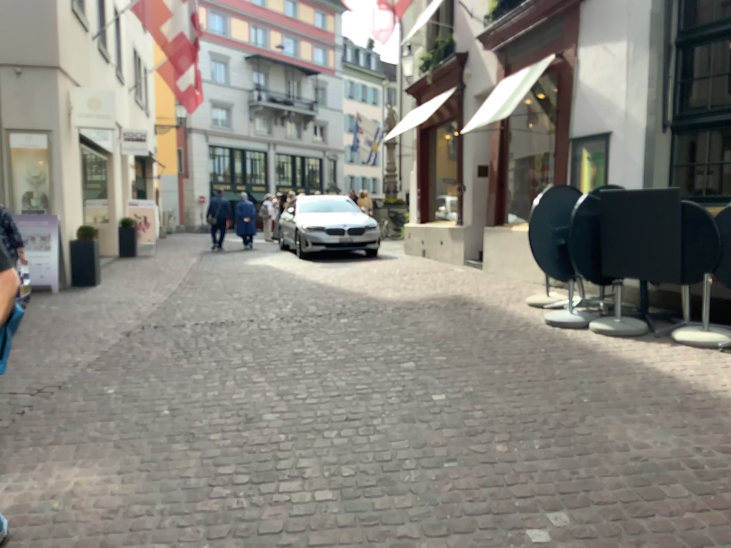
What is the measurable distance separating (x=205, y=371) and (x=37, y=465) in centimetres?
163

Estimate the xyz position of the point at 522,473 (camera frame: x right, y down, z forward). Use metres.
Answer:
(0.73, 0.89, 2.69)

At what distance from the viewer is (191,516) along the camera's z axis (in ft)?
8.23

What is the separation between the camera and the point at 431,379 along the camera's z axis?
13.5 feet

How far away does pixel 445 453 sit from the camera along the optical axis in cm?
294

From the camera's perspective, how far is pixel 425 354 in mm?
4758

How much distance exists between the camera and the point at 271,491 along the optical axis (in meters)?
2.68

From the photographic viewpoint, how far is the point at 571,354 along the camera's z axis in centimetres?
453

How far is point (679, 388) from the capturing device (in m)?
3.65

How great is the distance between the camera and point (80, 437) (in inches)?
133

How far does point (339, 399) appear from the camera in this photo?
3.81 meters

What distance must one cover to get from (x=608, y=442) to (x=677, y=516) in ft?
2.19

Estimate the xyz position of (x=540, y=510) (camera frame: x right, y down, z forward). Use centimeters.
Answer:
(71, 94, 239)

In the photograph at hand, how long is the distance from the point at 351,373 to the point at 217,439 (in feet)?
4.26

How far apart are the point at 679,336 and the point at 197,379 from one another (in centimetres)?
378

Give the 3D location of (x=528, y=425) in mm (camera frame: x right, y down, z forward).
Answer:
(901, 806, 3225)
